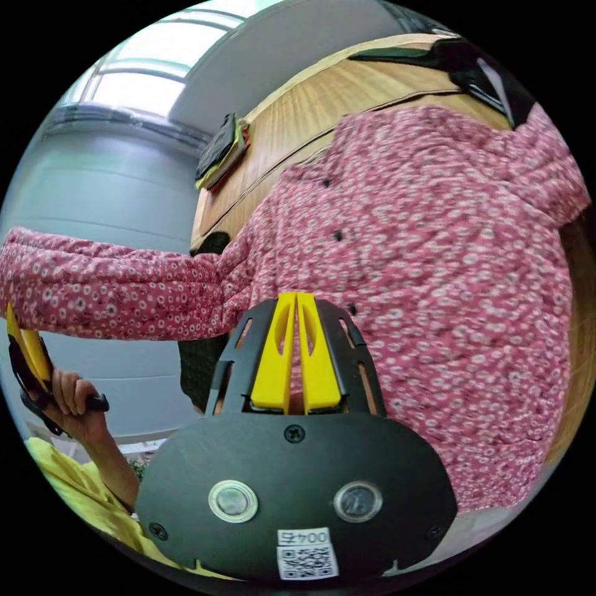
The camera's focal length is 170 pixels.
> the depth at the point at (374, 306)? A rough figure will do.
7 inches.
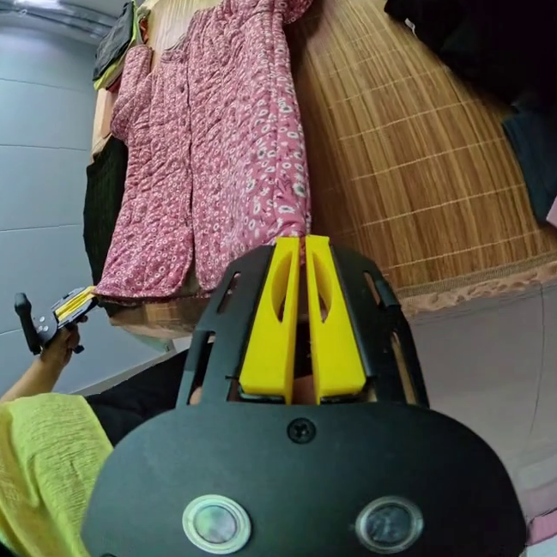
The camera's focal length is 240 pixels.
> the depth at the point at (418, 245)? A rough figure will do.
11 inches.
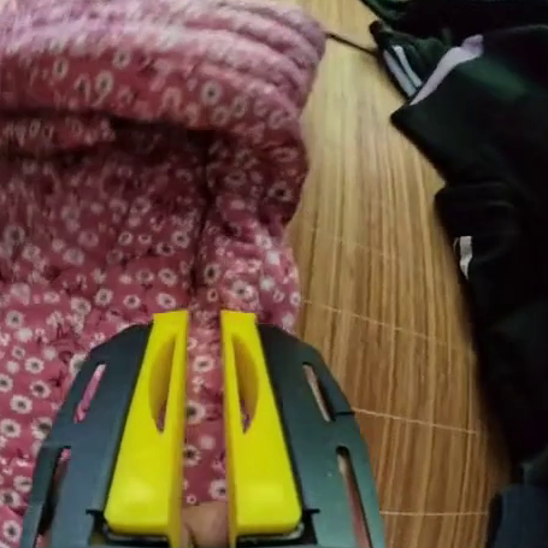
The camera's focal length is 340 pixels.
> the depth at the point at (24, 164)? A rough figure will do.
7 inches.
